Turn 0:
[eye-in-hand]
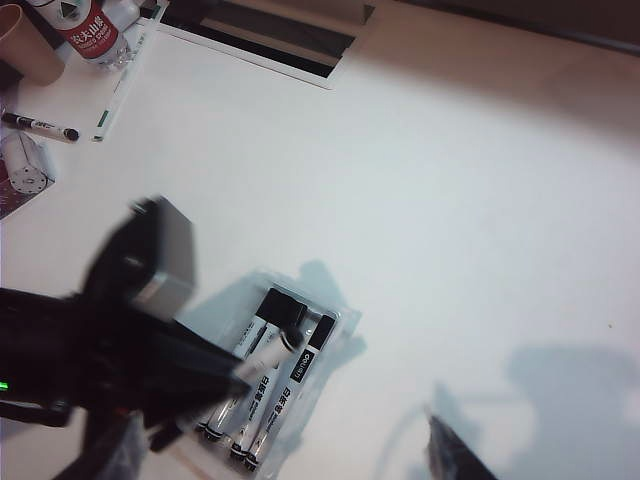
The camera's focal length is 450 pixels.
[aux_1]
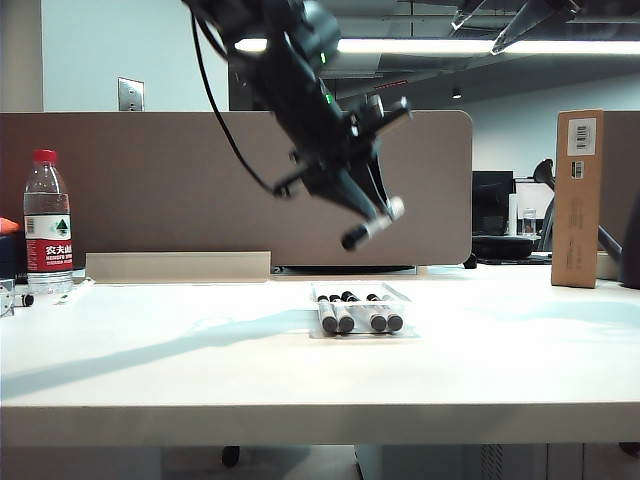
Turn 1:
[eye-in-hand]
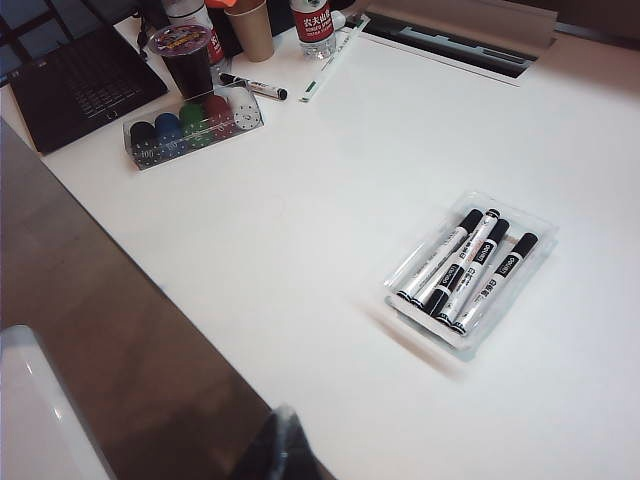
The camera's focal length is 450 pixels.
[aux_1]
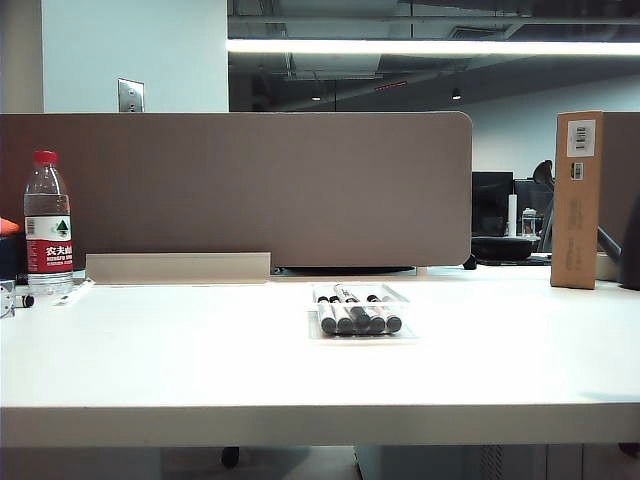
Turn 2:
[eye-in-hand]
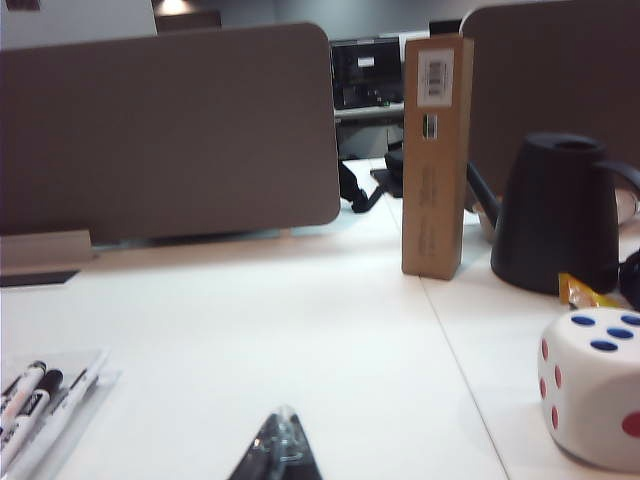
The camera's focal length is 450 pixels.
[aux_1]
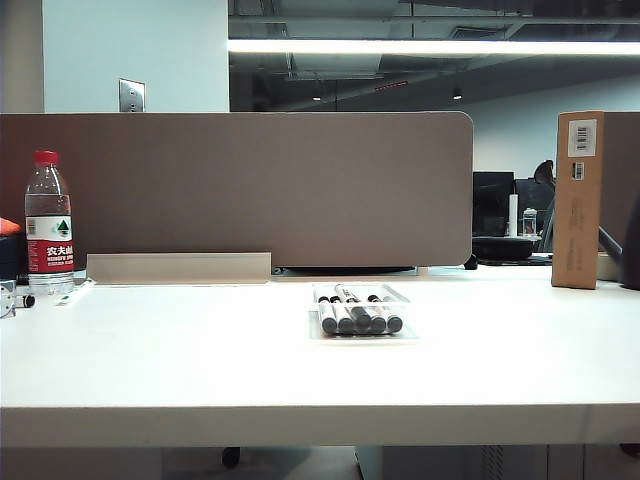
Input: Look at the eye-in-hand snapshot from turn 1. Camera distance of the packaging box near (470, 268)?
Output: Close to 46 cm.
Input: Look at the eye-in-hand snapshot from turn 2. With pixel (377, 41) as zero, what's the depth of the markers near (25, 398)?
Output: Close to -297 cm.
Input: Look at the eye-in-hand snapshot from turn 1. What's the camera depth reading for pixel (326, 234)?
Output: Close to 55 cm.
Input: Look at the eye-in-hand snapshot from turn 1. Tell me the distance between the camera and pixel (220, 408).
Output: Estimated at 125 cm.
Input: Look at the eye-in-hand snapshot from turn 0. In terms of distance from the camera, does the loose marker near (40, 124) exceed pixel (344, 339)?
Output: yep
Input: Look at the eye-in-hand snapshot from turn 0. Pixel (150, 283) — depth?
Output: Somewhere near 21 cm.
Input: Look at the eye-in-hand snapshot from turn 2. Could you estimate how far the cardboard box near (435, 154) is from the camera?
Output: Roughly 55 cm.
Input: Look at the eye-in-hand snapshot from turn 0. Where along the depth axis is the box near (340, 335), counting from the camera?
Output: 43 cm or so.
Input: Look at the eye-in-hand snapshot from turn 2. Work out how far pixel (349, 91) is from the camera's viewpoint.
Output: 345 cm from the camera.
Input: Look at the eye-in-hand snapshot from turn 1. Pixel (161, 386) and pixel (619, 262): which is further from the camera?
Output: It would be pixel (161, 386).
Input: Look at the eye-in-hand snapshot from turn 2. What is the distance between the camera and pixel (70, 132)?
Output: 72 cm.
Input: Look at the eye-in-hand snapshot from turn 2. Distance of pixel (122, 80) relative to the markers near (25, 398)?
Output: Around 48 cm.
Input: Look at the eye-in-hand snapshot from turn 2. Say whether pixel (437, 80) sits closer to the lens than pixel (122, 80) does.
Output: yep
